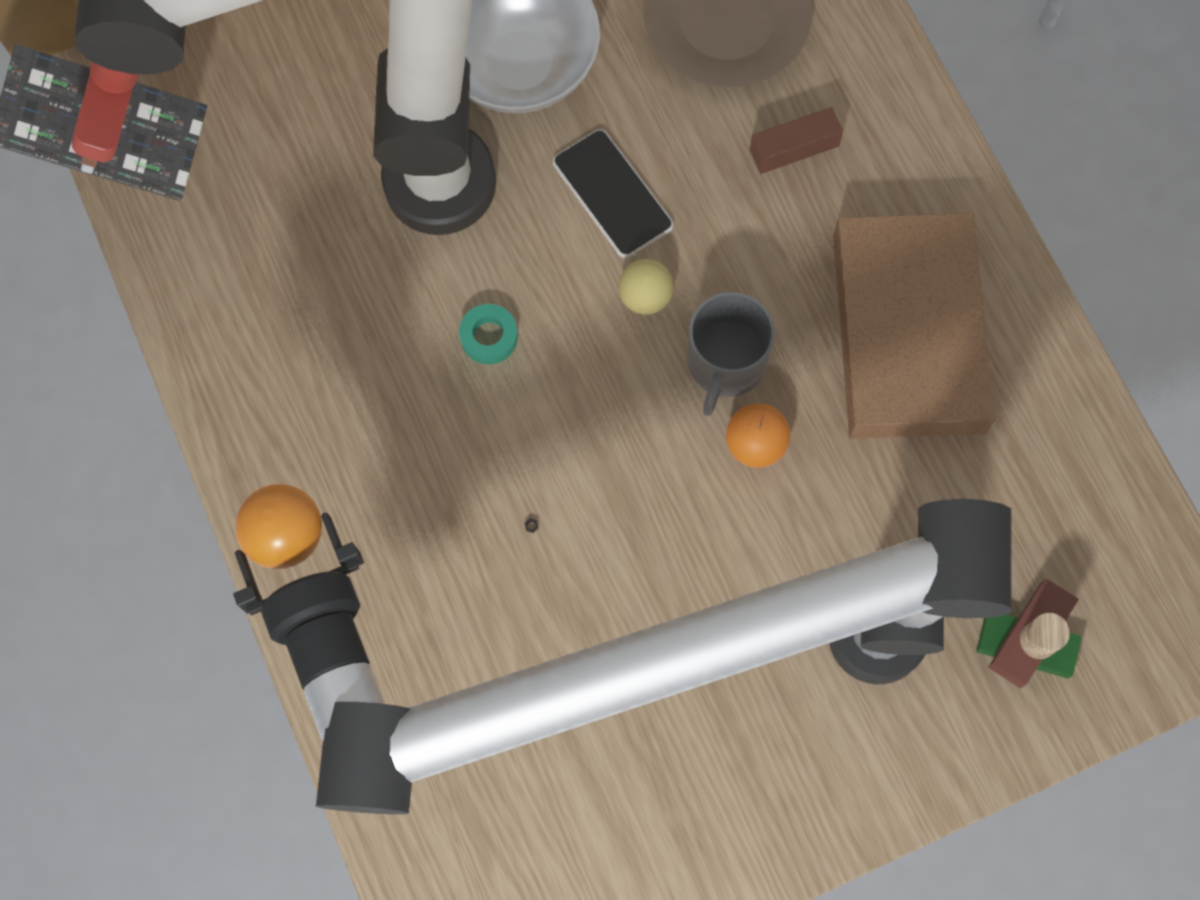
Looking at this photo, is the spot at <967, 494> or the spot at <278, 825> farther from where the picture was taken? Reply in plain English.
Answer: I'd go with the spot at <278, 825>.
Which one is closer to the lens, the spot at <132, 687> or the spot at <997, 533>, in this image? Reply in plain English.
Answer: I'd say the spot at <997, 533>.
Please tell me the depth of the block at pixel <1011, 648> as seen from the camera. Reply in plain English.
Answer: I'd say 162 cm.
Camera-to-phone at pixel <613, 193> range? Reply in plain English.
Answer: 181 cm, roughly.
